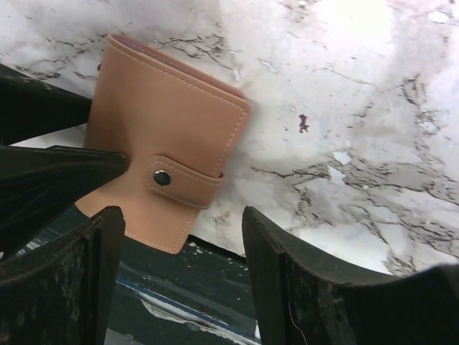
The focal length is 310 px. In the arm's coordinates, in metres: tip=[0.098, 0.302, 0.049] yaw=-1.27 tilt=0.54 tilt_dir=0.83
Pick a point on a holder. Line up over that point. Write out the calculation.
Holder: at (166, 129)
Where the gripper would land: (192, 197)
Gap right in the picture ≈ -0.013 m
Gap up in the picture ≈ 0.035 m
Picture right, in the arm's axes = (cos(yaw), sin(yaw)) = (cos(-1.27), sin(-1.27)) = (0.296, -0.955)
Picture up, in the arm's axes = (-sin(yaw), cos(yaw)) = (0.955, 0.296)
Move = gap right · picture right + gap up · picture up = -0.013 · (0.296, -0.955) + 0.035 · (0.955, 0.296) = (0.030, 0.023) m
Goal = tip + move = (0.098, 0.302) + (0.030, 0.023) = (0.128, 0.325) m
Distance to move = √(0.030² + 0.023²) = 0.038 m
Lined up already (within 0.02 m)? 0.038 ≥ 0.02, so no
